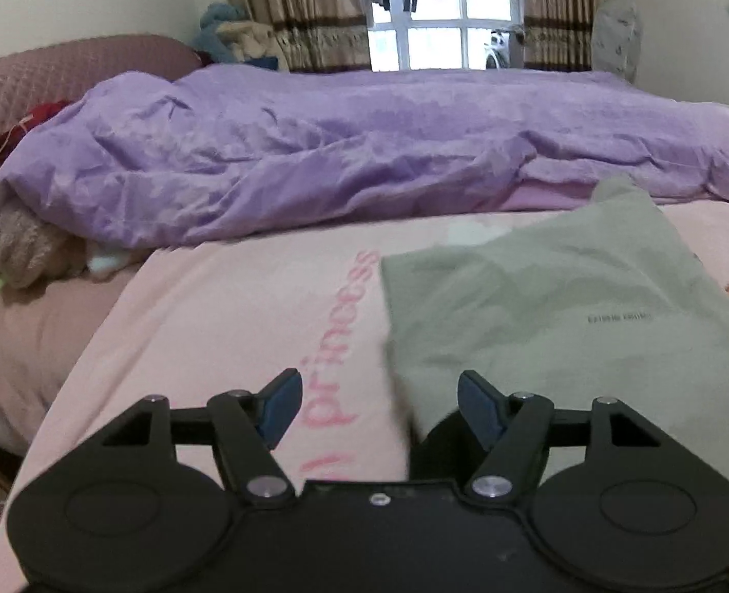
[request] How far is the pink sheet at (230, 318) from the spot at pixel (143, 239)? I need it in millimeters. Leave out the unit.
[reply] 222
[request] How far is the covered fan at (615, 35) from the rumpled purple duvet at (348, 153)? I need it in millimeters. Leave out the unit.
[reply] 2388
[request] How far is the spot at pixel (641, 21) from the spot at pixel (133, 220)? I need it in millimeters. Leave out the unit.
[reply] 2747
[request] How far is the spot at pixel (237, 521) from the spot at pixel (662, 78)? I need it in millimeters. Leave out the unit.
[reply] 2598
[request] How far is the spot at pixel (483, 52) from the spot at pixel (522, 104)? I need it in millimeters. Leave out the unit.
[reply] 3093
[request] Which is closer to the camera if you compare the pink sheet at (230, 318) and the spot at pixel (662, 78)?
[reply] pink sheet at (230, 318)
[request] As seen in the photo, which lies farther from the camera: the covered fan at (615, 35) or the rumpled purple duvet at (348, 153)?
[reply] covered fan
